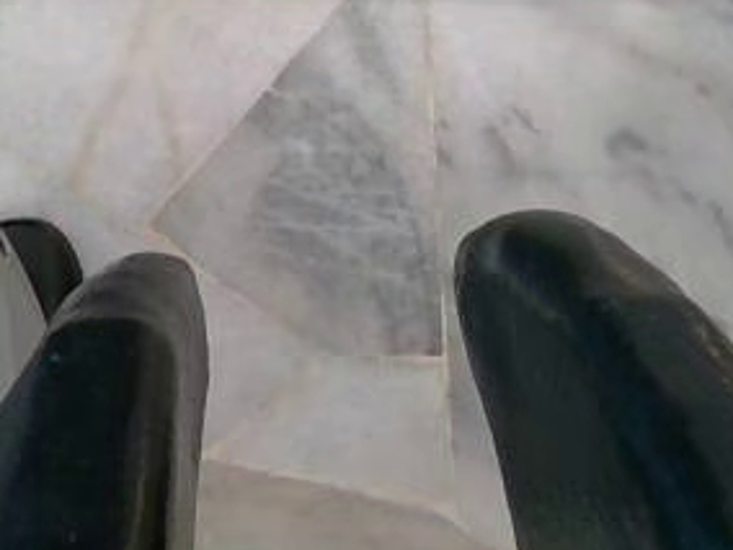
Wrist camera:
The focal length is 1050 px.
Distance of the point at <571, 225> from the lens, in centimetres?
9.5cm.
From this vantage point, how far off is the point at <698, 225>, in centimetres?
68.9cm.
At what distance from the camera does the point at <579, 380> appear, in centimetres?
7.7cm.
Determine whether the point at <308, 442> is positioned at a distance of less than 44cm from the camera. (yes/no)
No.
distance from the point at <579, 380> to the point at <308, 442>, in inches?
22.5in.
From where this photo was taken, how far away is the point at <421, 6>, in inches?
24.9in.
